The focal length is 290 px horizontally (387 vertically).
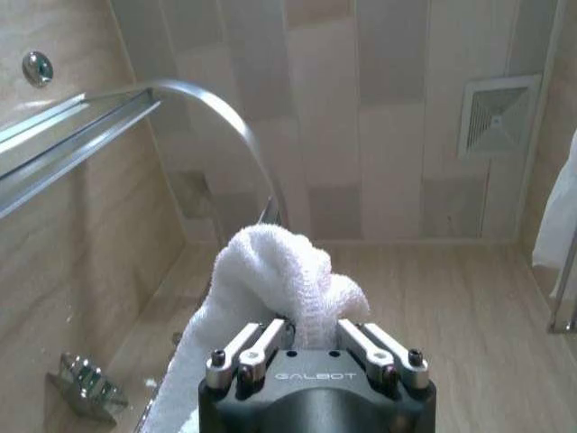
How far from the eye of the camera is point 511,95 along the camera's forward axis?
1261 millimetres

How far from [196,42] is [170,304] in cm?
109.7

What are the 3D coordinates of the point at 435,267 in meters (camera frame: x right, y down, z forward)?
(0.748, 0.185, 1.503)

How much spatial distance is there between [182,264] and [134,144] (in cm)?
63.2

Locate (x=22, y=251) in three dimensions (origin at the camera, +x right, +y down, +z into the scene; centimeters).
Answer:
(-103.3, 9.2, 111.8)

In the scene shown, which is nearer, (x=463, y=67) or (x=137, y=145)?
(x=463, y=67)

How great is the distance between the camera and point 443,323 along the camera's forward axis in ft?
4.19

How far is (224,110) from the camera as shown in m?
1.20

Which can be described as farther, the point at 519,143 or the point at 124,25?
the point at 124,25

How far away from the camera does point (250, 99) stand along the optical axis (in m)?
1.58

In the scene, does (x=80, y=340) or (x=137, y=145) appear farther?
(x=137, y=145)

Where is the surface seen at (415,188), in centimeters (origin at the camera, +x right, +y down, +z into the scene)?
(65.0, -12.4, 152.7)

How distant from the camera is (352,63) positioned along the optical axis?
4.536 feet

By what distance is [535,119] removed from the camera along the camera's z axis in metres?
1.27

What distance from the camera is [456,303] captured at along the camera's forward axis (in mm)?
1335

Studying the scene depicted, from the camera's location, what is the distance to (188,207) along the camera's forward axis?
1.59 meters

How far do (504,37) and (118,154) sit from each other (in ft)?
6.12

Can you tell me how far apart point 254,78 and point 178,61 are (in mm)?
449

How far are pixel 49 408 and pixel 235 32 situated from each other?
149.5cm

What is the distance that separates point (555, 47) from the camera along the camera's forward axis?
116.2 cm

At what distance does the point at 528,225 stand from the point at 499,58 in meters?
0.60
